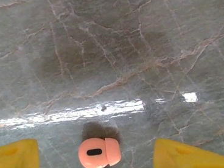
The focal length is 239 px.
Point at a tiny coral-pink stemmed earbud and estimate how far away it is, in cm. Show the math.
Position in the image: (98, 155)
Opposite edges: (78, 152), (112, 165)
Apparent size = √((112 − 78)² + (165 − 152)²) = 36 px
Physical size ≈ 1.8 cm
Depth = focal length × physical size ÷ apparent size = 239 × 1.8 ÷ 36 = 11.9 cm
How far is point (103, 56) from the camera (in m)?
0.113
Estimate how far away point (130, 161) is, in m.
0.131
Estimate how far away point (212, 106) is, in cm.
11.8
